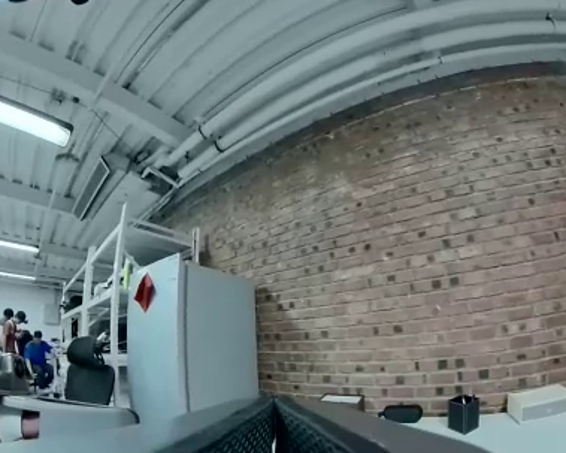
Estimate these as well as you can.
I need the actual distance from the point at (88, 371) to the point at (368, 349), not the on-screen one. Answer in m.
Answer:
1.49 meters
whats closer to the camera the point at (344, 111) or the point at (88, 371)
Answer:
the point at (88, 371)
Along the optical axis, what's the offset from the point at (368, 349) to the point at (290, 313) (m)?
Answer:
0.27 meters
Give the 3D distance separating the point at (350, 132) and the point at (193, 251). Answer in m.
Answer:
1.38 meters
